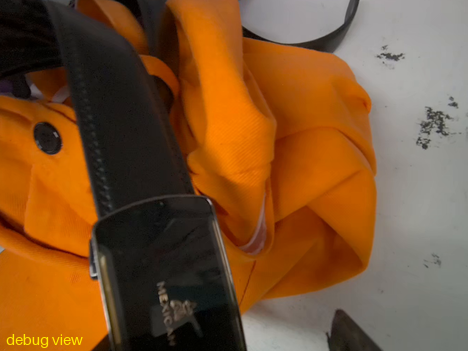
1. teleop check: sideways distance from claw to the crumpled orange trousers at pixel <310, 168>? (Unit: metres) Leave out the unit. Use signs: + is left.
-0.044
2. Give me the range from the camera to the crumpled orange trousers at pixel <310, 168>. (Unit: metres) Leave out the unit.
0.146
